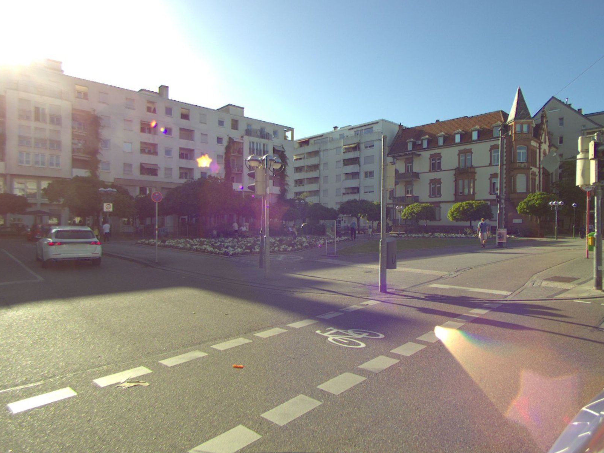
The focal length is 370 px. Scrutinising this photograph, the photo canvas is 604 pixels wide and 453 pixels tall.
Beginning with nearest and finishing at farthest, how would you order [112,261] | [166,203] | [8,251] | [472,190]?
[112,261] → [8,251] → [166,203] → [472,190]

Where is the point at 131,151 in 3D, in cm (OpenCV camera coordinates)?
(-2281, -960, 4948)

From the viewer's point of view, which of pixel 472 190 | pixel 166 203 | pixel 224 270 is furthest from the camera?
pixel 472 190

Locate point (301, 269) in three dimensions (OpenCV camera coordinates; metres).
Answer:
(-0.04, 1.38, 12.48)

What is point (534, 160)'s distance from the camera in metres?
54.8

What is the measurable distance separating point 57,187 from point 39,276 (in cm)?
2671

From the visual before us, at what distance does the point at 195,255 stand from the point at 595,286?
1388cm

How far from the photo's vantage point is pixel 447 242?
26582 millimetres

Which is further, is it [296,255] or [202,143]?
[202,143]

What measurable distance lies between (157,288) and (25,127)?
44.0m

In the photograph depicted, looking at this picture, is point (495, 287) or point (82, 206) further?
point (82, 206)

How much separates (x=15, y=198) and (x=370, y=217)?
4727 cm

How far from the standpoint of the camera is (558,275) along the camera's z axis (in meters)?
10.8

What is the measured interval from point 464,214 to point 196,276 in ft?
150

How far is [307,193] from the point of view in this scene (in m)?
72.3

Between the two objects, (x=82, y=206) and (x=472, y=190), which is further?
(x=472, y=190)

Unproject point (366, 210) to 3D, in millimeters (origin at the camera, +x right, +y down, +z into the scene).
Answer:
(8844, -2166, 51546)

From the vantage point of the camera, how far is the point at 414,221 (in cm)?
6245

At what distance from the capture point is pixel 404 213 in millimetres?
57169

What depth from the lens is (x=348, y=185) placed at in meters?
75.2

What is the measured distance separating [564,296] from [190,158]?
5338 cm

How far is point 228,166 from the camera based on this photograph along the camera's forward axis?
5905 centimetres

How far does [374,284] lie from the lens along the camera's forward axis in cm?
937
